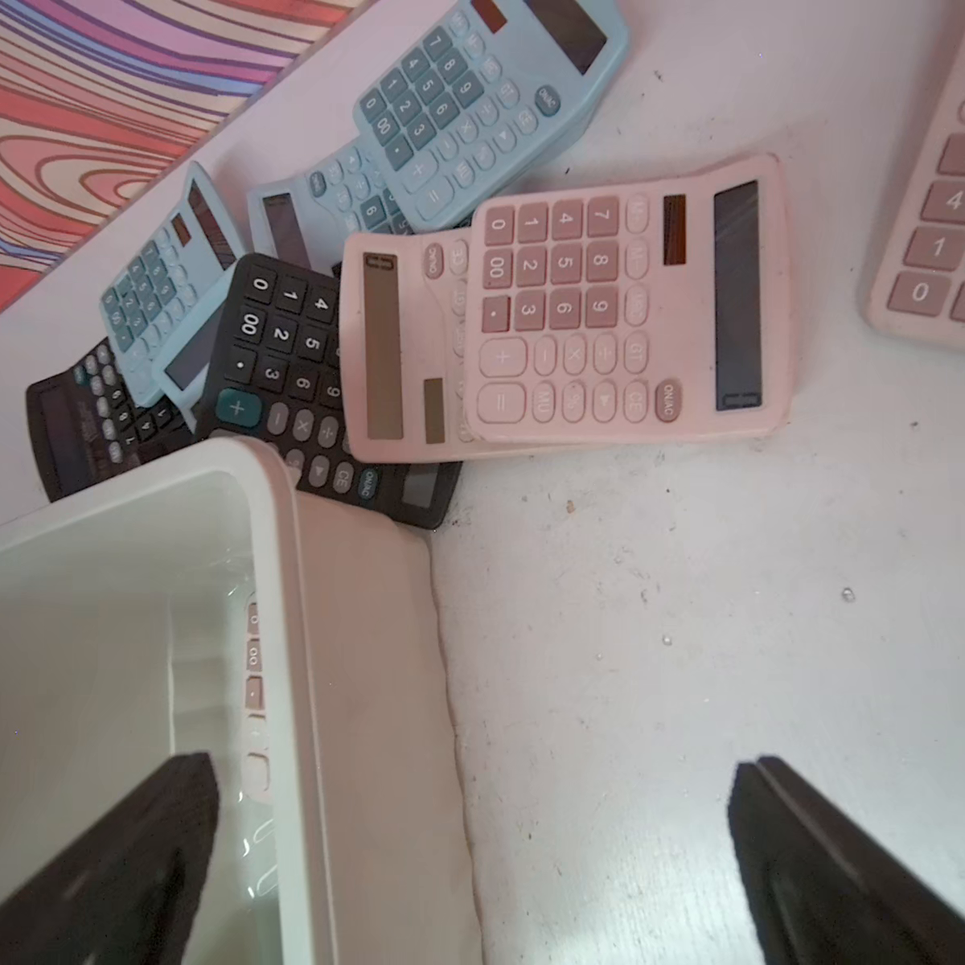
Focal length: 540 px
**Question:** Could you estimate how far the black calculator at (271, 396) is from the fingertips of the gripper (mm)? A rough figure will do.
**Answer:** 261 millimeters

**Question:** What tool-frame translation puts the tip on the pink calculator at (630, 306) (mm)? A rough figure will do.
**Answer:** 67 millimeters to the right, 43 millimeters up and 201 millimeters forward

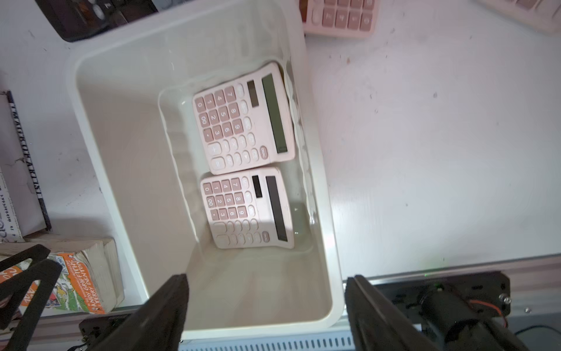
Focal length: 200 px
**Question:** Could you estimate how far the pink calculator at (345, 18) is from the fingertips of the gripper (mm)? A rough figure will do.
**Answer:** 298 millimeters

